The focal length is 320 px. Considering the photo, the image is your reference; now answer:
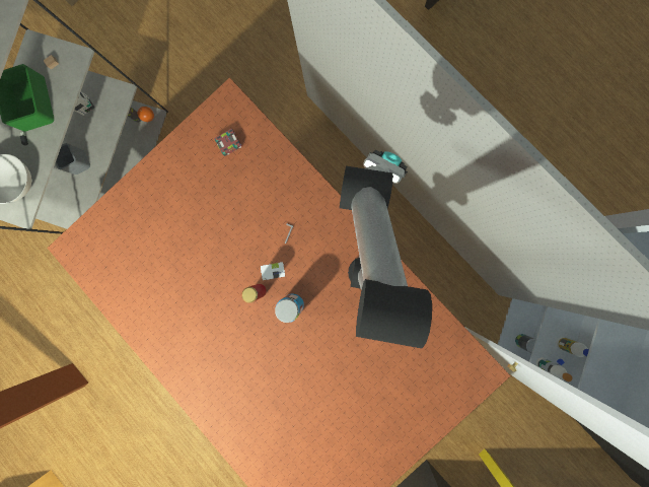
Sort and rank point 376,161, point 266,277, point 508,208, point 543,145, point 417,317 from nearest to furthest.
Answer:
1. point 417,317
2. point 376,161
3. point 508,208
4. point 266,277
5. point 543,145

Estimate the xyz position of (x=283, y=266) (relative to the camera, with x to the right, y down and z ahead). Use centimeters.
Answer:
(-15.2, 8.4, 120.0)

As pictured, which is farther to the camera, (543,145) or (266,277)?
(543,145)

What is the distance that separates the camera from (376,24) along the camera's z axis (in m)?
0.856

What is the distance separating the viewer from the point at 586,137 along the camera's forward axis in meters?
1.759

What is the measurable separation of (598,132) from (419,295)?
77.97 inches

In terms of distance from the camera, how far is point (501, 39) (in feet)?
5.929

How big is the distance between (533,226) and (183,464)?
206.7 centimetres

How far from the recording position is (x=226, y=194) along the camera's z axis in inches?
48.21

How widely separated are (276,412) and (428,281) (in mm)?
1031

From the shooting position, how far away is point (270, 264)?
1.203 m

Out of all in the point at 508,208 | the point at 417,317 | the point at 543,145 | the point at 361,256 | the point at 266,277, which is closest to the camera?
the point at 417,317

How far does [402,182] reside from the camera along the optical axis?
5.381 ft

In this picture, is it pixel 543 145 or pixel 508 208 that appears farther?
pixel 543 145

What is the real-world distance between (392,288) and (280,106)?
5.437ft

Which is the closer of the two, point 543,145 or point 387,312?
point 387,312

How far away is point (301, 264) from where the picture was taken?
1.198 metres

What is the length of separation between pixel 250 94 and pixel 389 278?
67.91 inches

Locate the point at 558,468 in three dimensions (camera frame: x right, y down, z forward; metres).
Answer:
(1.218, 1.171, 1.690)

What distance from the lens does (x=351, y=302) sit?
118.2 cm

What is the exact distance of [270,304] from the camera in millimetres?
1197

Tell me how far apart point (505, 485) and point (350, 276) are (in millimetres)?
1246

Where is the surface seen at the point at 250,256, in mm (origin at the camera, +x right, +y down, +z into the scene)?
(-274, 47, 1209)
